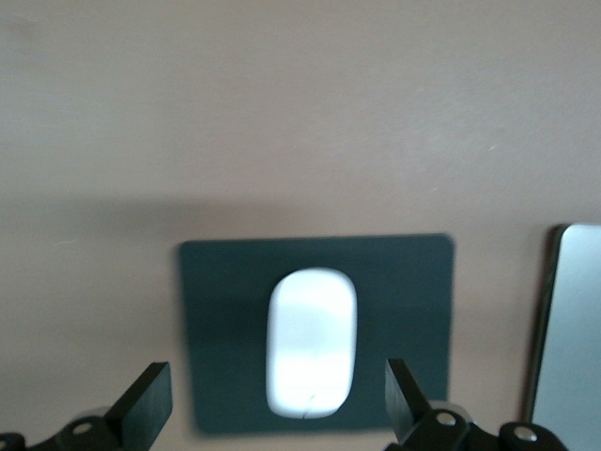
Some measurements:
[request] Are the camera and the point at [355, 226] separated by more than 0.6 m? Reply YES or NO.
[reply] NO
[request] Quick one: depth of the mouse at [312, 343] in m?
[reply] 0.271
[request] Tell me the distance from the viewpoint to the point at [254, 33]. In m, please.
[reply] 0.237
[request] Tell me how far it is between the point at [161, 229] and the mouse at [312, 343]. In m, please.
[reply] 0.138
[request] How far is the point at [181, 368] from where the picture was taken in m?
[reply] 0.279
